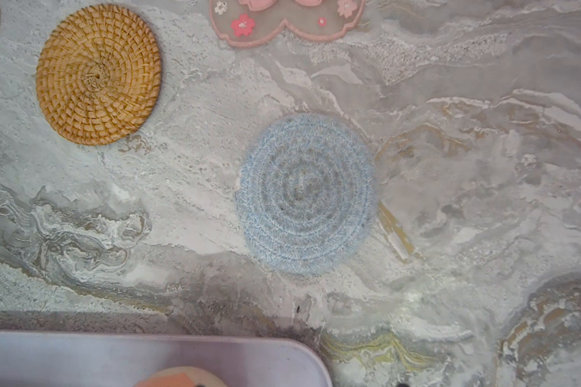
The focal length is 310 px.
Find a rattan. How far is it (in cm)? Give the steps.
Position in the image: (98, 68)
Edge pixels: (98, 5), (98, 144)
Size in the image = 144 - 5 = 139 px
Actual size: about 10.8 cm
Distance from the camera = focal length * actual size / size in the image = 310 * 10.8 / 139 = 24.1 cm
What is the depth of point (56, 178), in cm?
24.7
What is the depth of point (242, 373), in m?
0.219
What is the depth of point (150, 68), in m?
0.238
